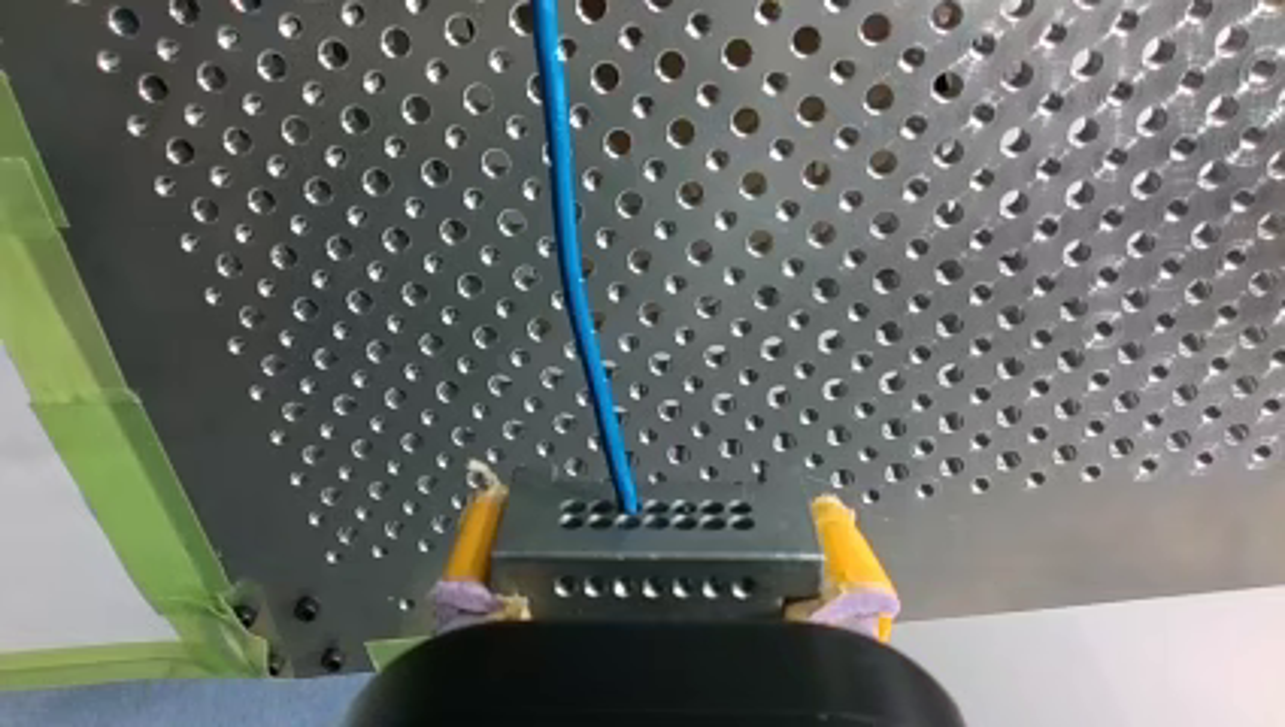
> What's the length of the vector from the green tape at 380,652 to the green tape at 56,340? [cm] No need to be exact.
18
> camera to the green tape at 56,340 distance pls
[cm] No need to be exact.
33
